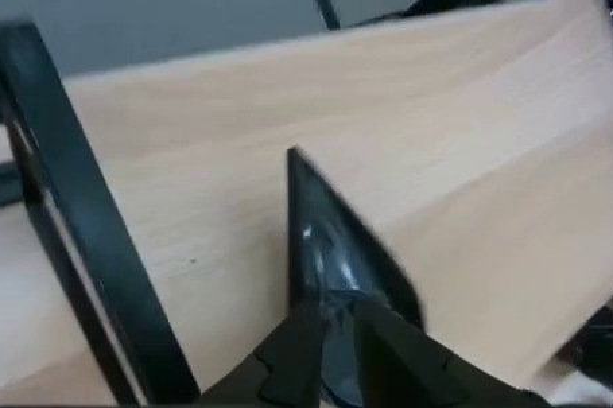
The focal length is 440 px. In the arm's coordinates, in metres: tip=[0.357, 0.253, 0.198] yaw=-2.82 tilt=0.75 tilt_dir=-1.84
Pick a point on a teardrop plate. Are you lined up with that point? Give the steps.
Teardrop plate: at (332, 249)
Spot straight below the gripper: (263, 331)
Offset right in the image ≈ 0.010 m
Offset up in the image ≈ 0.024 m
Image right, in the arm's axes = (cos(yaw), sin(yaw)) = (cos(-2.82), sin(-2.82)) = (-0.949, -0.316)
Image up, in the arm's axes = (-sin(yaw), cos(yaw)) = (0.316, -0.949)
Move = offset right × image right + offset up × image up = 0.010 × (-0.949, -0.316) + 0.024 × (0.316, -0.949) = (-0.002, -0.026) m
Goal = tip + move = (0.357, 0.253) + (-0.002, -0.026) = (0.355, 0.227) m
Length of the move = √((-0.002)² + (-0.026)²) = 0.026 m
Lined up (within 0.02 m)? 0.026 ≥ 0.02, so no
